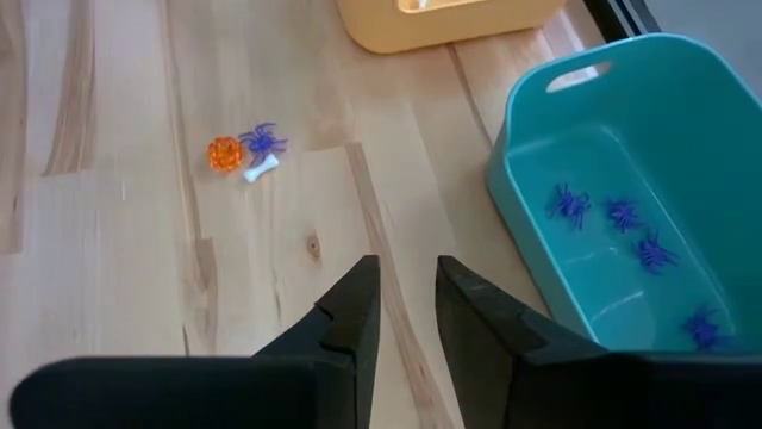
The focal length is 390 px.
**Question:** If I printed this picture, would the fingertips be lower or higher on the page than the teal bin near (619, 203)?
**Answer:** Lower.

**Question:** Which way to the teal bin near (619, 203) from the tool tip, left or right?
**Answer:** Right.

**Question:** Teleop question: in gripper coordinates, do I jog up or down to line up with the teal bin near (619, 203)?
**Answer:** Down.

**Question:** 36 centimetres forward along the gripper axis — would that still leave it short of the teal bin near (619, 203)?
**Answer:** No.

